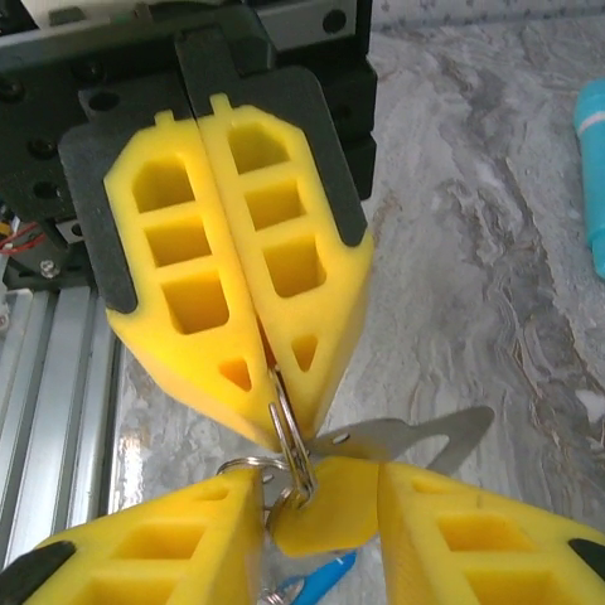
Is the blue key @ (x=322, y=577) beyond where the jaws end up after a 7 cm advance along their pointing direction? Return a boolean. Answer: true
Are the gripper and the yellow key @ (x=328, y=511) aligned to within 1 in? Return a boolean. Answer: true
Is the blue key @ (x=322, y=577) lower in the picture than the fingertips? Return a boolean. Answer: true
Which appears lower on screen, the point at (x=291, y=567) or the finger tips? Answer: the point at (x=291, y=567)
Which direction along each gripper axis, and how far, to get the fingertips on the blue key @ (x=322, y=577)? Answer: right: 0.002 m, then down: 0.157 m, then forward: 0.094 m
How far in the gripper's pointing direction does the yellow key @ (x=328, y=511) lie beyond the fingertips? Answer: 0.006 m
